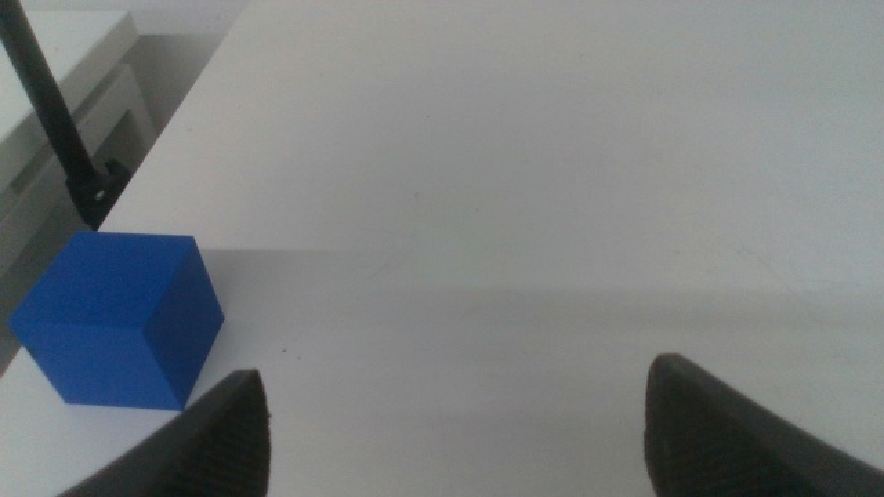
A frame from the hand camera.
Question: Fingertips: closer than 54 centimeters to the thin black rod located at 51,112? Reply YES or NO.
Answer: YES

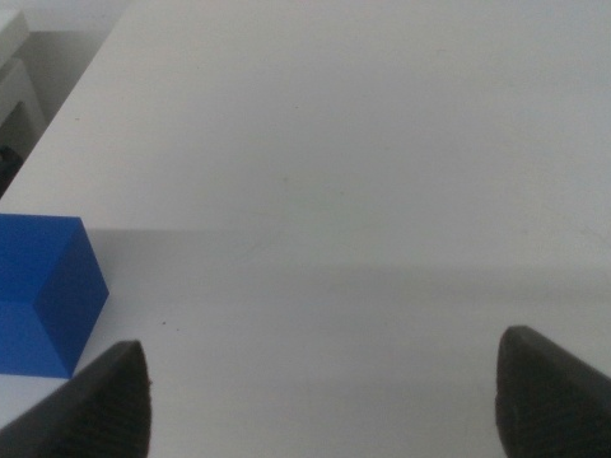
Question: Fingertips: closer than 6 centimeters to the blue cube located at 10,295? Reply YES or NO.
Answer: NO

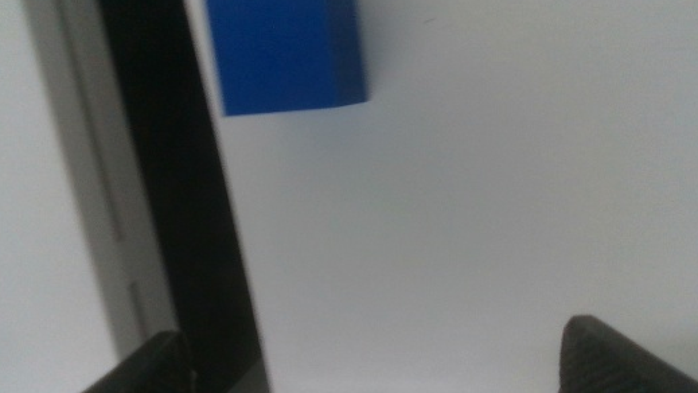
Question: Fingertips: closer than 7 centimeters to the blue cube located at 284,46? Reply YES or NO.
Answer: NO

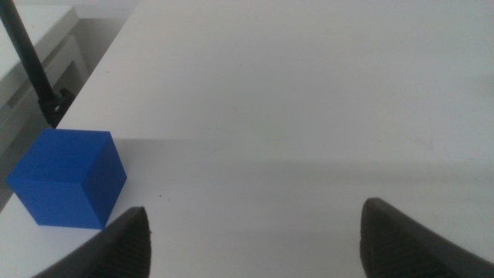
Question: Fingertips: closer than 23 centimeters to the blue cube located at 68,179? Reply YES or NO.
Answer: YES

